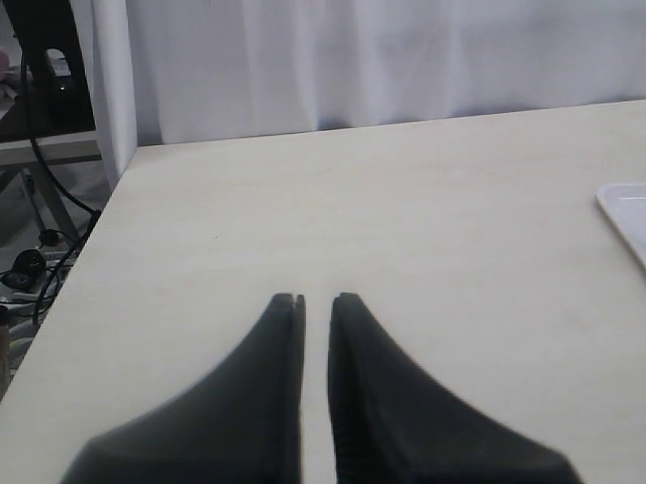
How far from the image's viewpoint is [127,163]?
620 mm

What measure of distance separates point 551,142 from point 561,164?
0.058m

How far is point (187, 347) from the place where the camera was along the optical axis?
363mm

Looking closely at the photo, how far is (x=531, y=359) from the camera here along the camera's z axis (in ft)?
1.099

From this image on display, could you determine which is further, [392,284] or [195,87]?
[195,87]

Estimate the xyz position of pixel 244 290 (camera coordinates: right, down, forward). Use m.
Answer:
(-0.063, 0.059, 0.409)

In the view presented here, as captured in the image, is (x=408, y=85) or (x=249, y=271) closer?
(x=249, y=271)

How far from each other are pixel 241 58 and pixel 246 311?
0.340m

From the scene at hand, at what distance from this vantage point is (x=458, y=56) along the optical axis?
0.649m

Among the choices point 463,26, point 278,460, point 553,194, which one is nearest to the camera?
point 278,460

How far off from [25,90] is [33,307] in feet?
1.820

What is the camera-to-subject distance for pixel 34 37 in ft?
2.344

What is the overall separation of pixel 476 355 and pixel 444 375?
0.098ft

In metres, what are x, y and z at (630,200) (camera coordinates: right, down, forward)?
(0.299, -0.019, 0.485)

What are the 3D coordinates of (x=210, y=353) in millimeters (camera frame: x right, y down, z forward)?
(-79, 95, 356)

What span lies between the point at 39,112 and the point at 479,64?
66.0 cm

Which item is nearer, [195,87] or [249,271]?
[249,271]

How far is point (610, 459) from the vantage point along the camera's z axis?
0.900 ft

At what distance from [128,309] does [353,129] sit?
1.264 feet

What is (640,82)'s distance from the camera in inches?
27.41

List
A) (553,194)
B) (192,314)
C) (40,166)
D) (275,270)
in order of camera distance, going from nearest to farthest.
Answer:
(192,314) → (275,270) → (553,194) → (40,166)

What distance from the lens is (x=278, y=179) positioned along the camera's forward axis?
1.848ft

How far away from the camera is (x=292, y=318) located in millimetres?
100
